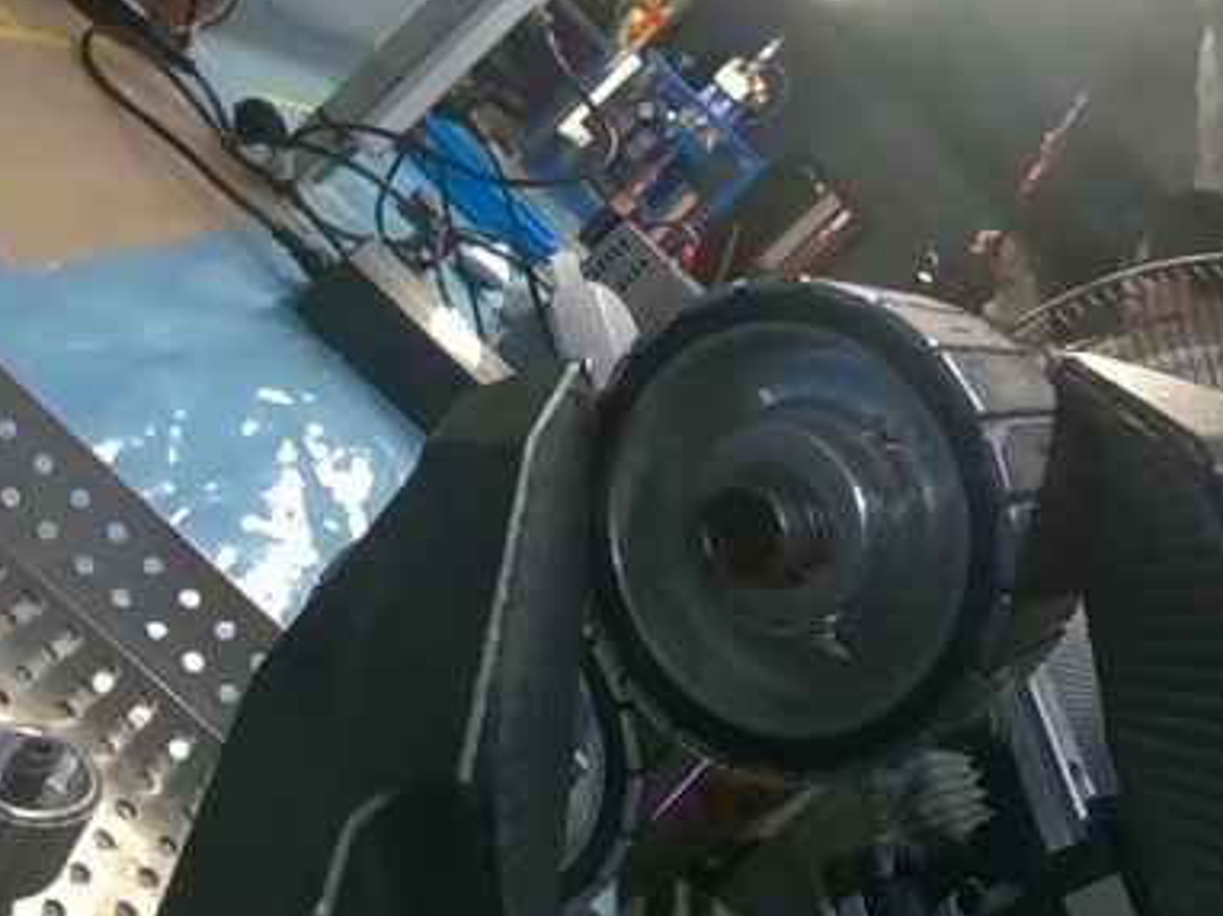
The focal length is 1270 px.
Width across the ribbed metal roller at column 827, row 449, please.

31 mm

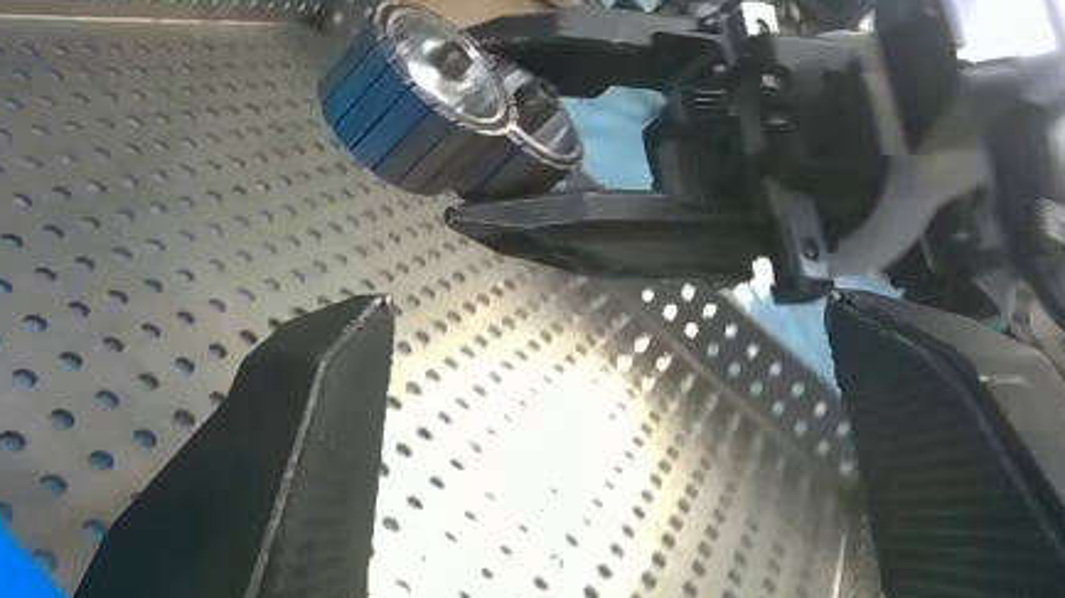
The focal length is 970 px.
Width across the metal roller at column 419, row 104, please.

41 mm

